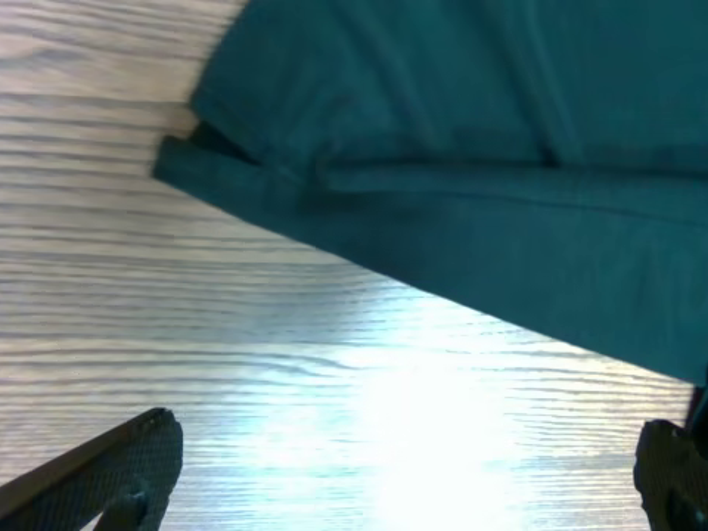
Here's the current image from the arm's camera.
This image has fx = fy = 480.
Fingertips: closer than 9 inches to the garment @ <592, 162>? Yes
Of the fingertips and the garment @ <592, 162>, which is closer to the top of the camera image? The garment @ <592, 162>
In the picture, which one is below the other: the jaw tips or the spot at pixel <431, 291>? The jaw tips
